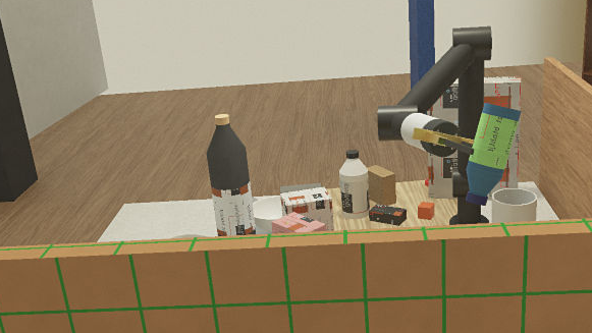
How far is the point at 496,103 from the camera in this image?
5.379ft

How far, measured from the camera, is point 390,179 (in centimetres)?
173.2

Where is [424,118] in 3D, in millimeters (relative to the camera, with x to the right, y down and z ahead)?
(216, -81, 1181)

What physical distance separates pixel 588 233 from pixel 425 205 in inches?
48.56

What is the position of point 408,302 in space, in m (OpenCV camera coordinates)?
(0.074, 0.090, 0.459)

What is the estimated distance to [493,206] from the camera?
58.59 inches

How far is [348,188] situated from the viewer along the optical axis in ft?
5.477

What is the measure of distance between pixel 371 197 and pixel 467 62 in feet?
1.775

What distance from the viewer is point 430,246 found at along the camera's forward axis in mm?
443

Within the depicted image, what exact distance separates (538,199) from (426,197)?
0.270 meters

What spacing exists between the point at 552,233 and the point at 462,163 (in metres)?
1.070

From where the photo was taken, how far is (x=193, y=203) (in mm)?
1877

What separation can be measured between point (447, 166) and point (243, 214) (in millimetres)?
535

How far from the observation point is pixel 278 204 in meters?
1.730

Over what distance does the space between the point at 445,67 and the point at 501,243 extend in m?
0.928

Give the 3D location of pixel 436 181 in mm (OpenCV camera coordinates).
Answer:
(352, 38, 1752)

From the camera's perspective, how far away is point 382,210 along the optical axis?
1664mm

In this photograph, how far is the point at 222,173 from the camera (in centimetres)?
151.4
